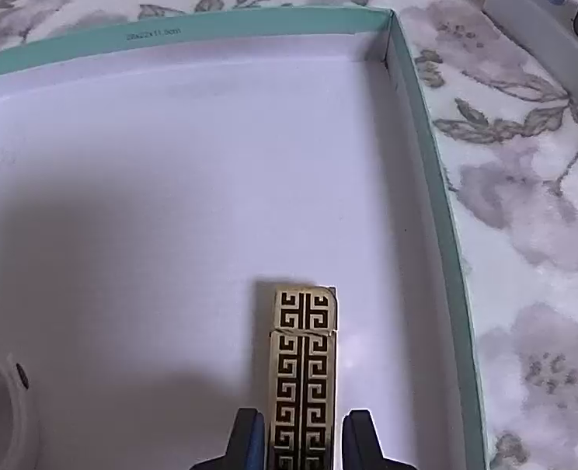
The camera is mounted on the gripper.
the spot at pixel (x=475, y=455) depth from viewpoint: 4.6 inches
camera range to the lighter: 5.2 inches
